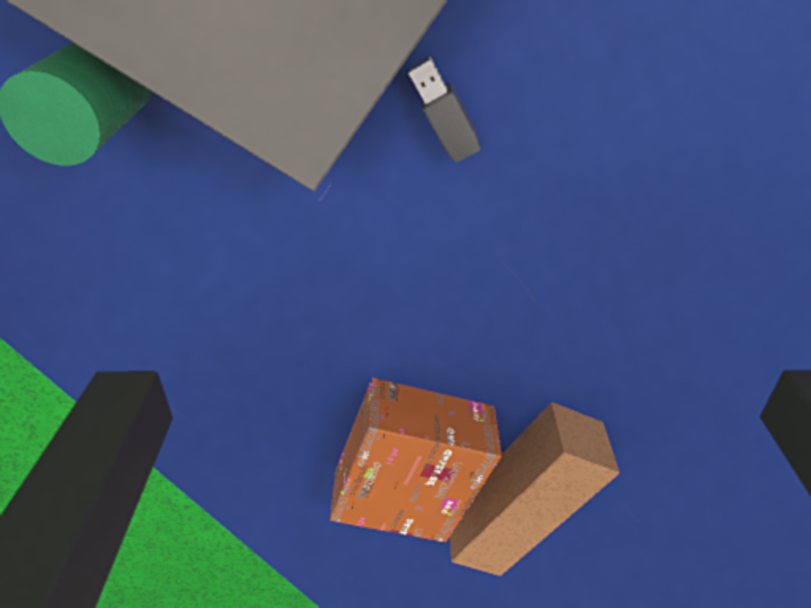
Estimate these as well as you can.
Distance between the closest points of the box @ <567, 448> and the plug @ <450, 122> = 142 mm
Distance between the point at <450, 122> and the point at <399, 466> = 158 mm
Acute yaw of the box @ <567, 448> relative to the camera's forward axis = 27 deg
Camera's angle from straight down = 37 deg
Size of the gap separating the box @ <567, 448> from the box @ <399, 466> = 12 mm
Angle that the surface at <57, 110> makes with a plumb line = 90 deg
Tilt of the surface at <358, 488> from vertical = 90 deg
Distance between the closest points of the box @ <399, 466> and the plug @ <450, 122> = 119 mm
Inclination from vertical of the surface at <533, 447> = 0 deg
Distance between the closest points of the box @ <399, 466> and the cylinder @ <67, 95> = 151 mm
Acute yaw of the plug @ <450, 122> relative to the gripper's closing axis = 60 deg
